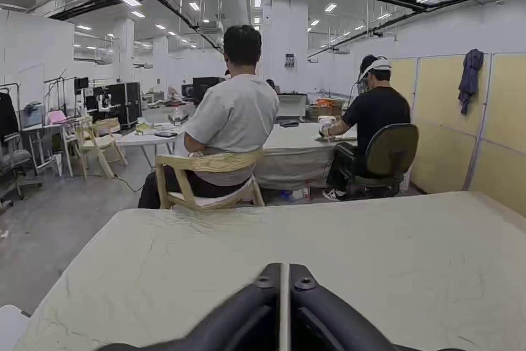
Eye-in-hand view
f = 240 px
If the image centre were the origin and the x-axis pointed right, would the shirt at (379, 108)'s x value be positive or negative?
positive
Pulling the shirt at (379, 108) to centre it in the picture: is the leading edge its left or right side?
left
